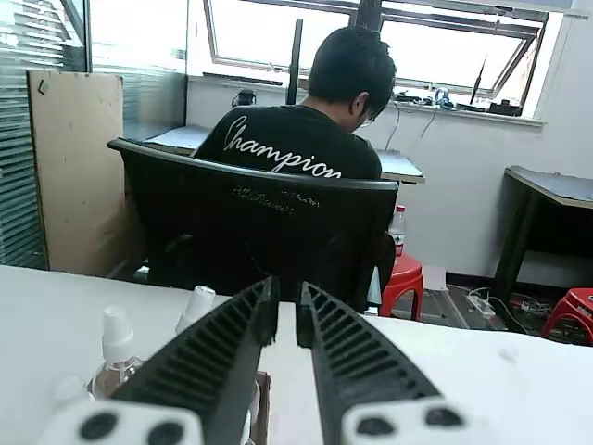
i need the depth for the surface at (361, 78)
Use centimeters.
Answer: around 90.2 cm
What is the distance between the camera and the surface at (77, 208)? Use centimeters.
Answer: around 126.2 cm
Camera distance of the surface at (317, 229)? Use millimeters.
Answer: around 699 mm
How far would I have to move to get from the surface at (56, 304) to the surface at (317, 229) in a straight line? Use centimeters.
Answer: around 38.7 cm
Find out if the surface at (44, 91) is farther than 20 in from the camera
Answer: yep
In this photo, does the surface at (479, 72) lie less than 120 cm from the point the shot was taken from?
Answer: nope
